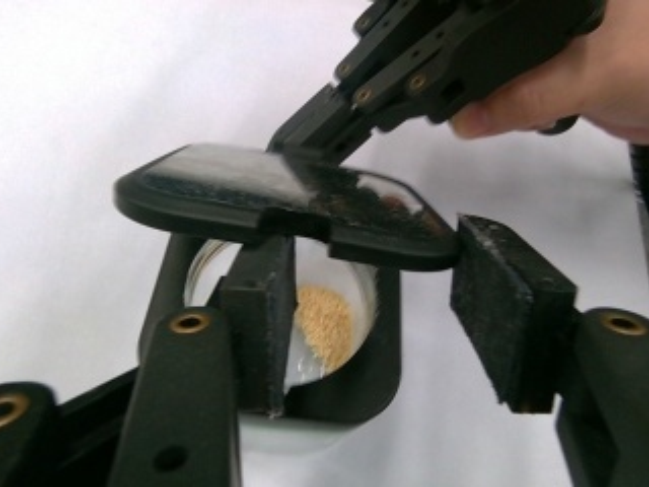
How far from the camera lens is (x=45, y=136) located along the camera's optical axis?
0.817 feet

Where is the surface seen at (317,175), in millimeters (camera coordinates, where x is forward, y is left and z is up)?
(143, 2, 22)

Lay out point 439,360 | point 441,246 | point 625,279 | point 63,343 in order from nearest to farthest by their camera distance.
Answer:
point 441,246 < point 63,343 < point 439,360 < point 625,279

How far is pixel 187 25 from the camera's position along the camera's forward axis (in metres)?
0.31

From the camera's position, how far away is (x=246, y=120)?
0.28 meters

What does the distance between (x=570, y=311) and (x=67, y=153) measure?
26.0 cm

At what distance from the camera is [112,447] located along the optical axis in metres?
0.07

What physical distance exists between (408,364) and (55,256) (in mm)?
179

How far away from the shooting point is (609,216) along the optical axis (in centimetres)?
28.1

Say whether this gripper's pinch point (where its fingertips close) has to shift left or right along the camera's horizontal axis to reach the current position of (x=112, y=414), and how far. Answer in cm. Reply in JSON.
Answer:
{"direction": "left", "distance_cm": 4.5}

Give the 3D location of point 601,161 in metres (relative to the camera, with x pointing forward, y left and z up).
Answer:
(0.306, -0.196, 0.058)

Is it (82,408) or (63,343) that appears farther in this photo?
(63,343)

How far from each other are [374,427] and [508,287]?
140 millimetres

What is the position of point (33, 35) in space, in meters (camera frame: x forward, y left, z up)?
(0.286, 0.188, 0.134)

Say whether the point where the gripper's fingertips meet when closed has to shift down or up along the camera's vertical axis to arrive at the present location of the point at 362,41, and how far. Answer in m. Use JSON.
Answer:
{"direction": "up", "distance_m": 0.084}

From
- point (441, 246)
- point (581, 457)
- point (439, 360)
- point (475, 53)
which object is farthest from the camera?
point (439, 360)

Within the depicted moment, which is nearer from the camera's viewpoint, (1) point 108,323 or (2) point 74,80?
(1) point 108,323

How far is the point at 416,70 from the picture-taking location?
6.08 inches

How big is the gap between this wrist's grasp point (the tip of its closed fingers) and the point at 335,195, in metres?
0.02

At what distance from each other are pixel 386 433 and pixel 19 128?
25.5 cm

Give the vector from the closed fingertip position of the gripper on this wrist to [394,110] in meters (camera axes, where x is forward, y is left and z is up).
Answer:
(0.053, -0.014, 0.052)

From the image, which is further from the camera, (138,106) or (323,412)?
(138,106)

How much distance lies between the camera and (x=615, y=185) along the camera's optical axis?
296 millimetres

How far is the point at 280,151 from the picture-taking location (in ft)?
0.61

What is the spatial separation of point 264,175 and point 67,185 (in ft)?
0.55

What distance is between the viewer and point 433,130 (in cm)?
29.6

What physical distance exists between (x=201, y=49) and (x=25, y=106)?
114 millimetres
